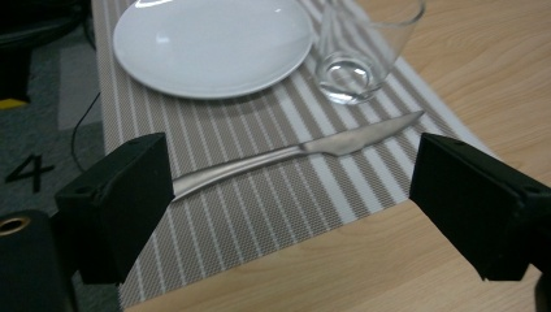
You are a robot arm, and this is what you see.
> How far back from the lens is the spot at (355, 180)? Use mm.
221 millimetres
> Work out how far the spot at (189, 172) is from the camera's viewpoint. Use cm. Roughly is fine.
22 centimetres
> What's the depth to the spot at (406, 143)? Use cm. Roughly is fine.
24 centimetres
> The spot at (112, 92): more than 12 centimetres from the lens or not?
yes
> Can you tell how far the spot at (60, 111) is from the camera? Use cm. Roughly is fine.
104 centimetres
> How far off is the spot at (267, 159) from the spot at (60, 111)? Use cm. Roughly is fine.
116 centimetres
